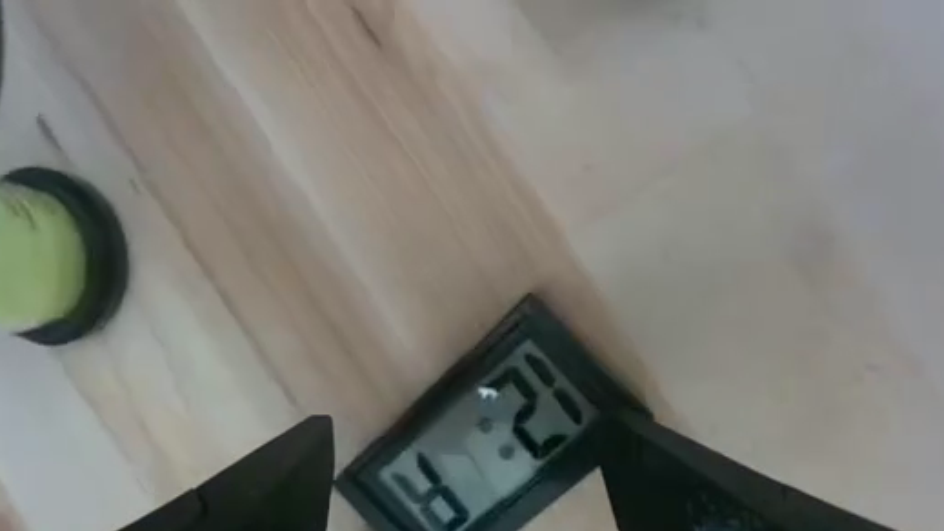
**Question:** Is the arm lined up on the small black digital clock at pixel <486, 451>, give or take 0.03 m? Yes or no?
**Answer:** Yes.

